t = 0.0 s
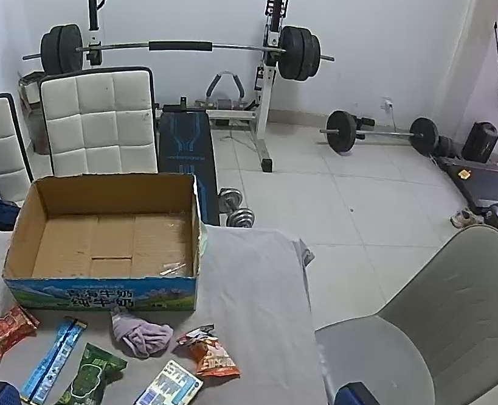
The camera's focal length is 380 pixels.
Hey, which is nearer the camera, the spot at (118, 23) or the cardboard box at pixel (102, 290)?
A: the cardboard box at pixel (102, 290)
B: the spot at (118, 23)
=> A: the cardboard box at pixel (102, 290)
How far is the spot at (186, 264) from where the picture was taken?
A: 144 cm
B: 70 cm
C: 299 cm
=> B: 70 cm
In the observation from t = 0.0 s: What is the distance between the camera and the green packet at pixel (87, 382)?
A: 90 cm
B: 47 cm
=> B: 47 cm
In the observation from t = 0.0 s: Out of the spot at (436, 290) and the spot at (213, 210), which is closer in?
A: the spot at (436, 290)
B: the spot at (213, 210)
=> A: the spot at (436, 290)
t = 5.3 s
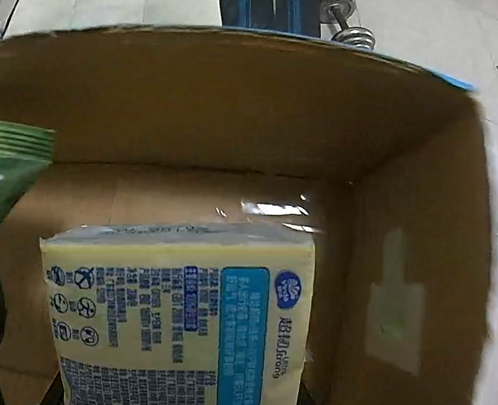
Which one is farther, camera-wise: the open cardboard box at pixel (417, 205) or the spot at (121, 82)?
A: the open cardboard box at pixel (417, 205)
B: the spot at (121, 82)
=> A: the open cardboard box at pixel (417, 205)
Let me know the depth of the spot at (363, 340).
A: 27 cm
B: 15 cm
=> B: 15 cm
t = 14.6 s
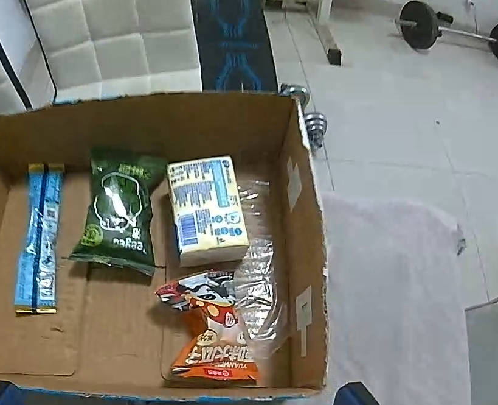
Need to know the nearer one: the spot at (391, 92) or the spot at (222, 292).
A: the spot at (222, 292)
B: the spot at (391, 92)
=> A: the spot at (222, 292)
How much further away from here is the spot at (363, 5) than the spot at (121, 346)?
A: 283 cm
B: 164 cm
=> B: 164 cm
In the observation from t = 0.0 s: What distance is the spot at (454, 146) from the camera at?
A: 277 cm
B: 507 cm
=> A: 277 cm
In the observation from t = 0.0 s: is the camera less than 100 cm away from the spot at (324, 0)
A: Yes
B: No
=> B: No
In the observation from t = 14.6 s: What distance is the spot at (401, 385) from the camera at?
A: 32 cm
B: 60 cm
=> A: 32 cm
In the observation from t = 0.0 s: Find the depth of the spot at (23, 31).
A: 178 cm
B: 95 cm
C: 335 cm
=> A: 178 cm
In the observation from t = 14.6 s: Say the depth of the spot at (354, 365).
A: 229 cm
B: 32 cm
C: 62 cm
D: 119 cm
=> B: 32 cm
